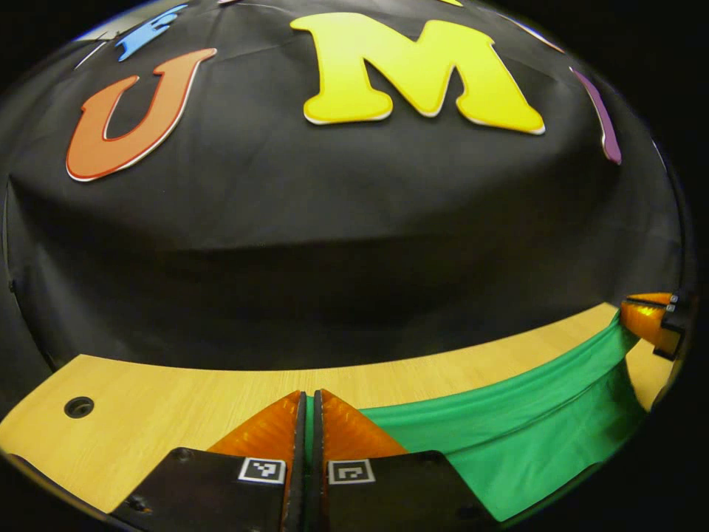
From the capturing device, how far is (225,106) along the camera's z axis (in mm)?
196

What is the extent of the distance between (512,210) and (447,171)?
0.473ft

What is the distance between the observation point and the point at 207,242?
0.240 meters

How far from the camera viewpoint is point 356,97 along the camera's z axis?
0.225 meters

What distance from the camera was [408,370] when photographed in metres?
0.252

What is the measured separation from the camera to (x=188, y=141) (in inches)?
7.80

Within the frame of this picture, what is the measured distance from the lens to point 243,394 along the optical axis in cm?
20.9

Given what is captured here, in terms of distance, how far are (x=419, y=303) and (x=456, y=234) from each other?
116 millimetres

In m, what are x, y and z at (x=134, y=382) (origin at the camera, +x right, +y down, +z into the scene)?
(-0.290, 0.185, 0.177)

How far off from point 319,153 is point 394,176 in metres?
0.092

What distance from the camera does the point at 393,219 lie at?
275 mm

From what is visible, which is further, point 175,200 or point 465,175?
point 465,175

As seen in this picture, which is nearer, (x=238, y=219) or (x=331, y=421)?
(x=331, y=421)

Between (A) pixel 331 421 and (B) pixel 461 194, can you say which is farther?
(B) pixel 461 194

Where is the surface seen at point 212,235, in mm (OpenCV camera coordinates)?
(-164, -42, 239)

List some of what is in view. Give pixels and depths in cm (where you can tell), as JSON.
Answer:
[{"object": "wooden table", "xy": [142, 414]}, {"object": "booth wall", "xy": [319, 243], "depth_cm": 26.5}, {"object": "stretched green shirt", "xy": [511, 428]}]

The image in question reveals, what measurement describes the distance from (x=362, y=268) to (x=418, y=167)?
160 millimetres

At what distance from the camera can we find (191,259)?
249 millimetres
